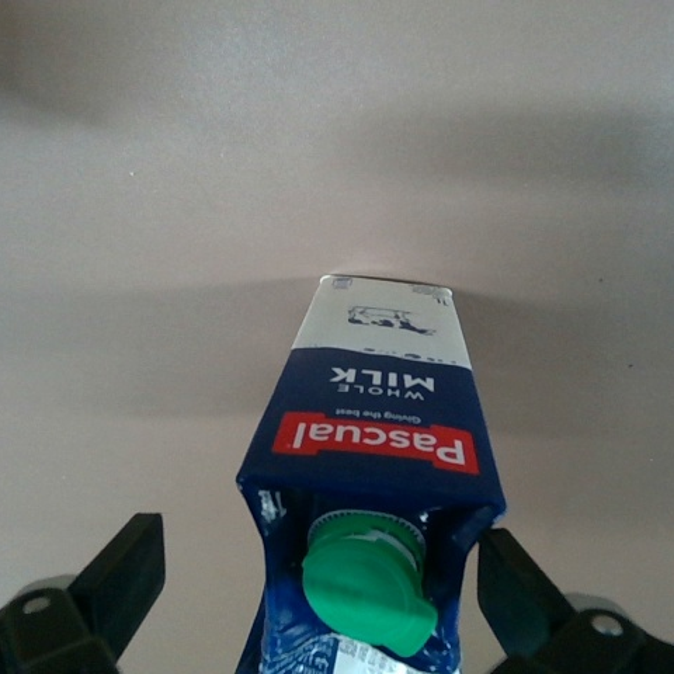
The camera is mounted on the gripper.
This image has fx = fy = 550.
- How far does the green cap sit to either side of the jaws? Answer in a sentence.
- Lining my fingers up with the green cap takes a sideways move of 0.5 in right.
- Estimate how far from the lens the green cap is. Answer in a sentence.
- The camera depth at the green cap is 5.0 in.
